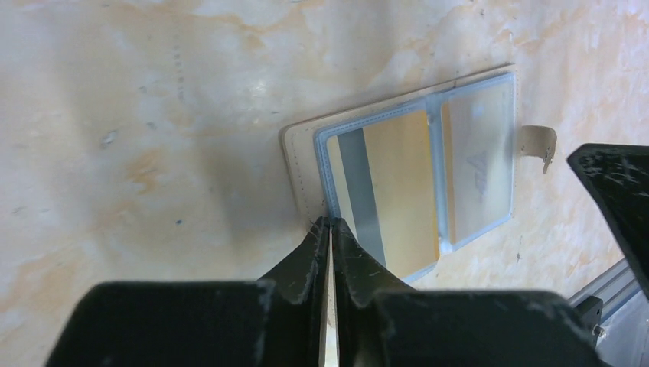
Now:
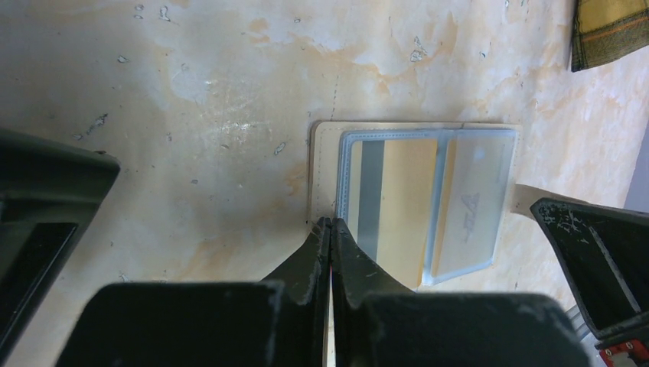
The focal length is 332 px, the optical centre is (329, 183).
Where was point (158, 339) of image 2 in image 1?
on the gripper
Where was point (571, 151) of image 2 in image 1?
[576, 89]
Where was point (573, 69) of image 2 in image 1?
out of view
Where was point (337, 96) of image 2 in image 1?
[185, 61]
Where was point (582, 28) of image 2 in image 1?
out of view
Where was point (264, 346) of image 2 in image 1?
on the gripper
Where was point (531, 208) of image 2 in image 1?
moved
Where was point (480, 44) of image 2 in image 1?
out of view
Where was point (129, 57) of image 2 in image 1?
out of view
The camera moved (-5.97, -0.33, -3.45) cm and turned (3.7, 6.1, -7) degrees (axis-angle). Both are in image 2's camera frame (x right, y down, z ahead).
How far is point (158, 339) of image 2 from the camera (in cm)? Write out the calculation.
In image 1: it moves with the camera, so can't triangulate
Depth ≈ 3.0 cm
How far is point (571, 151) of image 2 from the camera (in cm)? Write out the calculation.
In image 1: (576, 89)
Lens distortion: small
With the camera's turn undone = (576, 89) rotated by (-3.7, -6.1, 7) degrees = (530, 143)
Shift in x = 530 − 571 = -41 px
Pixels from centre = 530 − 329 = 201 px
Depth = (focal length × move right − pixels from centre × move ahead) ÷ shift = (332 × (-5.97) − 201 × (-3.45)) ÷ (-41) = (-1982.04 − (-693.45)) ÷ (-41) = -1288.59 ÷ (-41) = 31.4 cm
